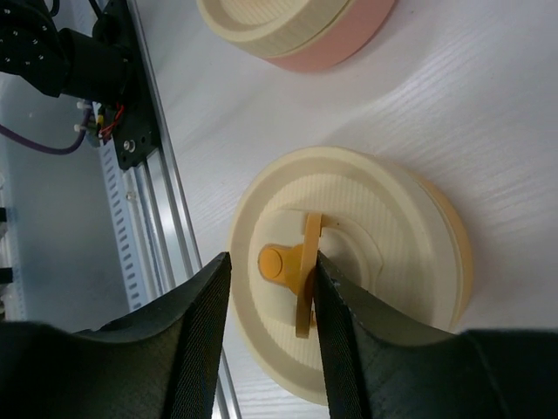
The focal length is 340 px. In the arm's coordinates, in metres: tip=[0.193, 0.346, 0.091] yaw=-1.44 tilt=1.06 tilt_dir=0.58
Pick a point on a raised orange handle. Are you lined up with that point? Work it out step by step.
Raised orange handle: pixel (308, 279)
Where the gripper would land if lowered straight down: (291, 256)
Error right in the image ≈ 0.015 m
Error up in the image ≈ -0.009 m
Image right, in the arm's axes = (cos(yaw), sin(yaw)) = (cos(-1.44), sin(-1.44)) = (0.130, -0.991)
Image up, in the arm's axes = (-sin(yaw), cos(yaw)) = (0.991, 0.130)
Move = error right × image right + error up × image up = 0.015 × (0.130, -0.991) + (-0.009) × (0.991, 0.130) = (-0.007, -0.016) m
Goal = tip + move = (0.193, 0.346) + (-0.007, -0.016) = (0.186, 0.330) m
Length of the move = √((-0.007)² + (-0.016)²) = 0.017 m
Lined up (within 0.02 m)? 0.017 < 0.02, so yes
